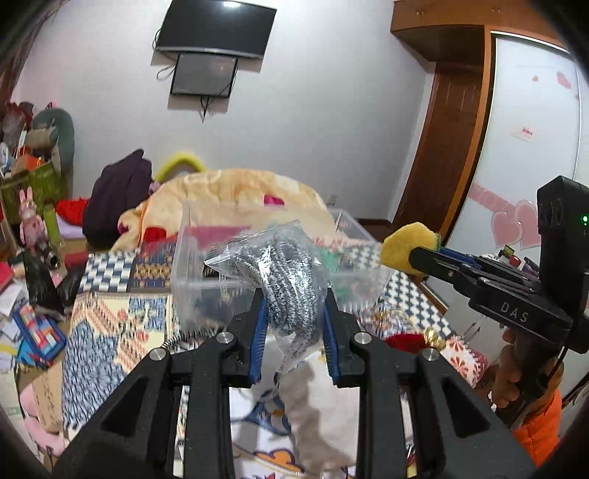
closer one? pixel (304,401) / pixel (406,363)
pixel (406,363)

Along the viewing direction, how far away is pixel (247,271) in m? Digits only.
0.122

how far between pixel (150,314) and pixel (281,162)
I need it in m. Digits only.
1.629

